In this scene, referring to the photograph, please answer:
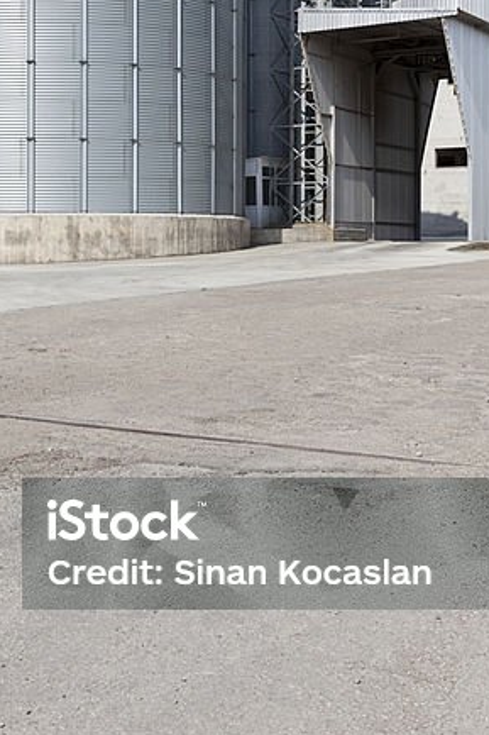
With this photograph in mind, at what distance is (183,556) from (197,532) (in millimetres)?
371

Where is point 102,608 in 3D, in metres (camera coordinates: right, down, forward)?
(-0.63, 1.05, 5.12)

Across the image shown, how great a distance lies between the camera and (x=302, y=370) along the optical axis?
11815 millimetres

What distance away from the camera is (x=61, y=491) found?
274 inches

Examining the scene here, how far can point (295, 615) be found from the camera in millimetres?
5055

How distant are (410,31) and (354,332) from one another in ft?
94.1

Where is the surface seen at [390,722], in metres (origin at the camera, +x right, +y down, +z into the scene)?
(0.48, 1.19, 4.07)

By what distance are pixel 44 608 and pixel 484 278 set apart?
19.7 metres

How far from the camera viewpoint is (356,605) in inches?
204

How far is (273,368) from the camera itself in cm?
1198

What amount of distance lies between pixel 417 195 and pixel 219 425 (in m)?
44.5

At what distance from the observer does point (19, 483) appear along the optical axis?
7.14 metres

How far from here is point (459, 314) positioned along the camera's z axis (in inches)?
667

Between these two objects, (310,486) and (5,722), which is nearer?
(5,722)

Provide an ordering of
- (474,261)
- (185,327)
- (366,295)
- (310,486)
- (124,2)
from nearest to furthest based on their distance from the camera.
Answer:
(310,486) < (185,327) < (366,295) < (474,261) < (124,2)

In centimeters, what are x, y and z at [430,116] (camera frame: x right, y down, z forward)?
(876, -1189, 5413)

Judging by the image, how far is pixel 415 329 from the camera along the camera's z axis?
1514cm

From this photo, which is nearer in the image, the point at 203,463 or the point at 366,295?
the point at 203,463

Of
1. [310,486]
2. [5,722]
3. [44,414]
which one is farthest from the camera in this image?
[44,414]

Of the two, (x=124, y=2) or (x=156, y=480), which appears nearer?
(x=156, y=480)

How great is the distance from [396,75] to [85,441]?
142 ft

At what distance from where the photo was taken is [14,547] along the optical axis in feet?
19.5

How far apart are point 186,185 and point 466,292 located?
794 inches
